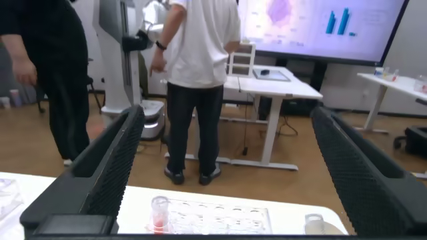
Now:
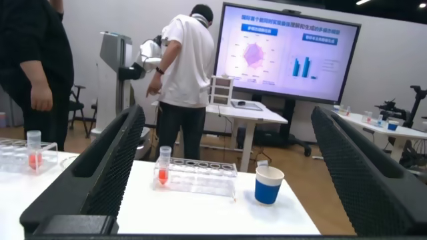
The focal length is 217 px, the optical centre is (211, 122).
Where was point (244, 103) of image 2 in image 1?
[268, 72]
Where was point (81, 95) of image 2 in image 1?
[90, 69]
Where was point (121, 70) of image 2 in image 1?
[124, 40]
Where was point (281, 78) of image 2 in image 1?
[312, 37]
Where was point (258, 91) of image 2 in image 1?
[284, 54]
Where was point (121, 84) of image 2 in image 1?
[126, 56]
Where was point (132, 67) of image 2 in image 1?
[137, 35]
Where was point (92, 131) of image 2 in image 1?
[103, 108]
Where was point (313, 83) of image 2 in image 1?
[351, 41]
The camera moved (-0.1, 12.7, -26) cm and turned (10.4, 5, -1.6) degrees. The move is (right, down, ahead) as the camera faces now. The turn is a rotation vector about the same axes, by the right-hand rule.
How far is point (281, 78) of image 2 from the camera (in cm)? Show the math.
Same point in image 1: (312, 37)
Lens distortion: small
Without the rotation = (312, 37) rotated by (-10.4, -5, 1.6) degrees = (287, 84)
Shift in x = 287 - 281 = 6 px, too small to triangulate
Depth by eye ≈ 316.6 cm
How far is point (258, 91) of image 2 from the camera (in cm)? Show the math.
Same point in image 1: (284, 54)
Lens distortion: small
Without the rotation = (284, 54) rotated by (-10.4, -5, 1.6) degrees = (262, 98)
Shift in y = 98 - 91 = 7 px, too small to triangulate
Depth by eye ≈ 320.9 cm
